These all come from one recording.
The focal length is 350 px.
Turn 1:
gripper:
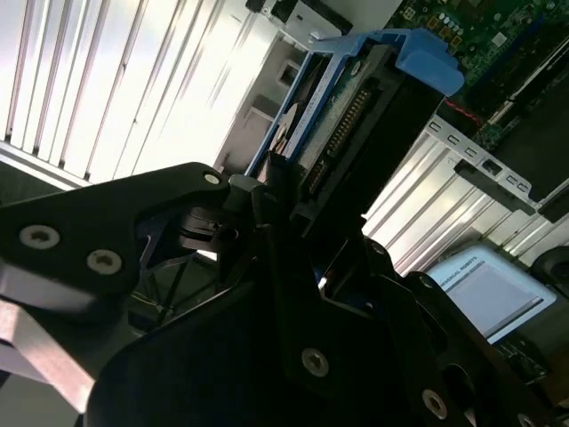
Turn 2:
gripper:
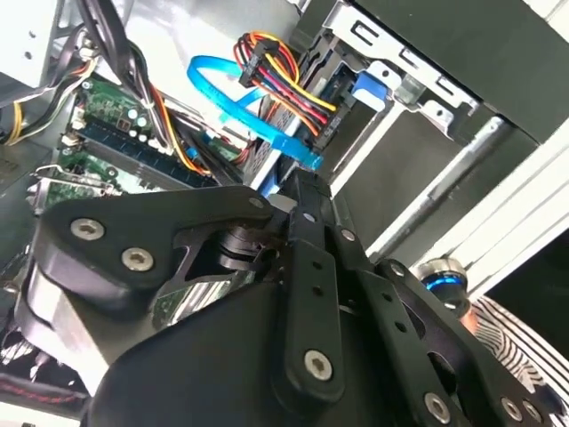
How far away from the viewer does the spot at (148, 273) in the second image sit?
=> Somewhere near 0.069 meters.
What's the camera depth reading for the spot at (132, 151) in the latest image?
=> It's about 0.315 meters away.
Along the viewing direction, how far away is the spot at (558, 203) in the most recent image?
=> Around 0.400 meters.
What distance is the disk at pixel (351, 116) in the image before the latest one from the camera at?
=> The camera is 0.111 meters from the disk at pixel (351, 116) in the image before the latest one.
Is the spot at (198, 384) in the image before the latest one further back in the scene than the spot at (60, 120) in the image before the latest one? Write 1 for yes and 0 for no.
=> 0
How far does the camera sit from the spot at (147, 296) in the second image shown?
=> Around 0.068 meters.
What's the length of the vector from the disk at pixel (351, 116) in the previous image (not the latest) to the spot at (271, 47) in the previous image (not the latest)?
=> Straight line: 0.377 meters.
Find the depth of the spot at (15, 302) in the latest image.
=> Its depth is about 0.354 meters.
